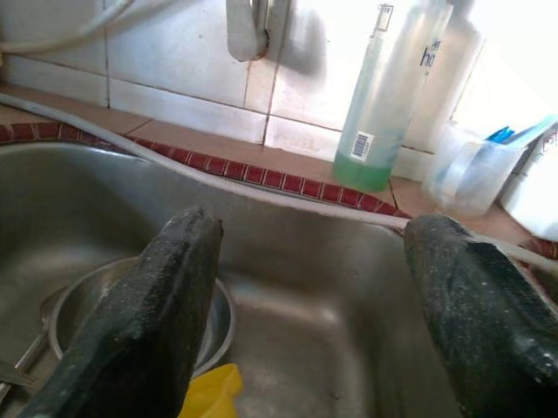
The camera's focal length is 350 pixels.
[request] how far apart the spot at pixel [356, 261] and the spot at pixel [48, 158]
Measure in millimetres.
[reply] The distance is about 324 mm.
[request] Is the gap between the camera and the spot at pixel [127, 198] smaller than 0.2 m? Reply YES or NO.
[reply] NO
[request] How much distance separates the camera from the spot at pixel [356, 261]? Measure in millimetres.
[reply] Estimated at 344 mm.
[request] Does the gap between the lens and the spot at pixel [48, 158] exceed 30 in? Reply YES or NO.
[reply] NO
